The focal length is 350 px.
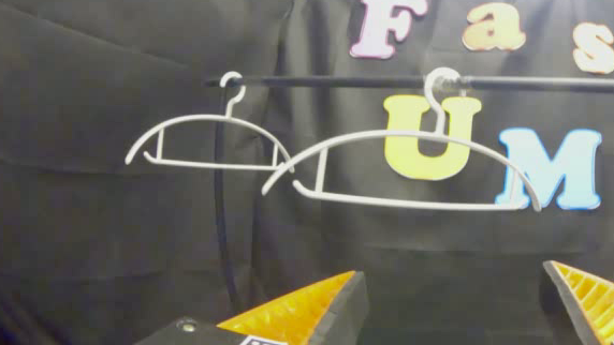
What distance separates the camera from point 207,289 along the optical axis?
3.877ft

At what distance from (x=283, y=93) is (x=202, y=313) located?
1.025 metres

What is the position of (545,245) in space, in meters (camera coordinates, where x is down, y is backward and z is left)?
(0.281, -0.799, -0.646)

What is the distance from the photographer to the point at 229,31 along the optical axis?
4.022 feet

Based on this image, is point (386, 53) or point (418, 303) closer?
point (418, 303)

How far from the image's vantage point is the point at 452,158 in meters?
1.033

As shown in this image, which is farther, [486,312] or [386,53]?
[386,53]

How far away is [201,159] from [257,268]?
0.508 m

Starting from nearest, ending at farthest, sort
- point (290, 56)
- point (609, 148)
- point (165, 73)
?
1. point (609, 148)
2. point (165, 73)
3. point (290, 56)

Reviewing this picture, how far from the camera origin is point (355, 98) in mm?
1218

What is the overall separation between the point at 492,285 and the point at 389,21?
3.824 feet

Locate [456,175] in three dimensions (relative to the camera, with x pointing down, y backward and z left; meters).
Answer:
(0.019, -1.028, -0.475)

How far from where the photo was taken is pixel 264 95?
1.405 m

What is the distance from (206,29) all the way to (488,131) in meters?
1.082

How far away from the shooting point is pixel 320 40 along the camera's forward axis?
1353 millimetres

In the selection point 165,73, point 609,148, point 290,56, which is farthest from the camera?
point 290,56

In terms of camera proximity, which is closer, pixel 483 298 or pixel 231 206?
pixel 483 298

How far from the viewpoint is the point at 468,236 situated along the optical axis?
0.893 m

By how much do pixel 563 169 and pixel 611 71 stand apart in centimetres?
44.3

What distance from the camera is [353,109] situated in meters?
1.221

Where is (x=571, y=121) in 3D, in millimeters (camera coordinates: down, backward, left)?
(-149, -796, -788)

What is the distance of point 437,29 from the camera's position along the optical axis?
3.723 ft

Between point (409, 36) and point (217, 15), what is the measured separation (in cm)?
77.2
